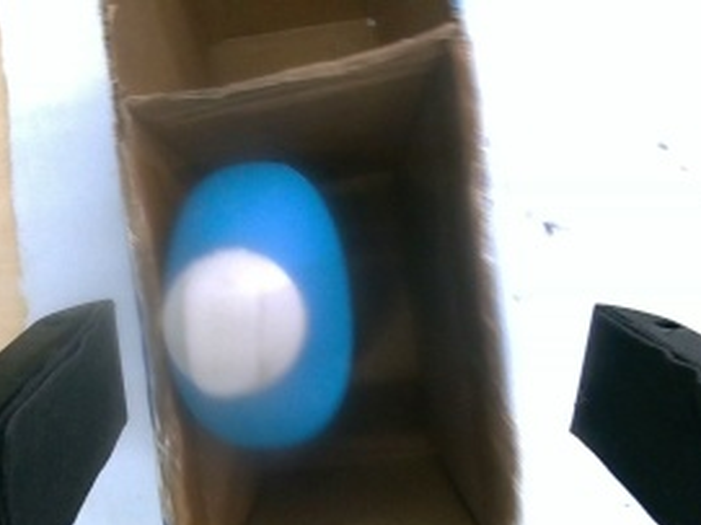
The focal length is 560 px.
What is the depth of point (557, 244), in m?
0.309
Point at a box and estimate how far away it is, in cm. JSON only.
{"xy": [324, 84], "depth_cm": 16.4}
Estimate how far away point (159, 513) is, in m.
0.324
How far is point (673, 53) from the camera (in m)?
0.307
